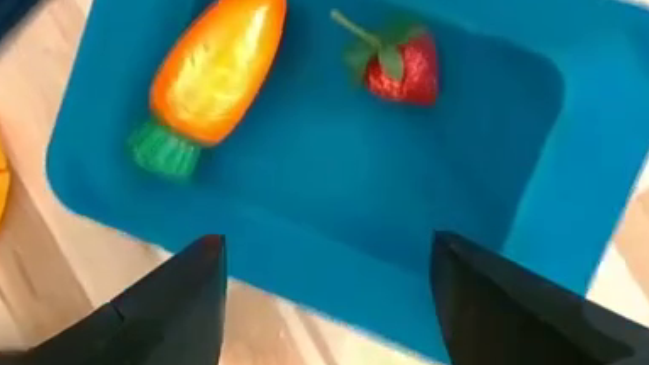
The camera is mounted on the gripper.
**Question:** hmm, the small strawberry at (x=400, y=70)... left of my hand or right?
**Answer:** right

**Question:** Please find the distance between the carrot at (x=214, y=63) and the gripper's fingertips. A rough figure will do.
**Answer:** about 5 inches

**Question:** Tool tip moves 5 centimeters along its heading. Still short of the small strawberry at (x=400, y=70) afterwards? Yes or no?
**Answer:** yes

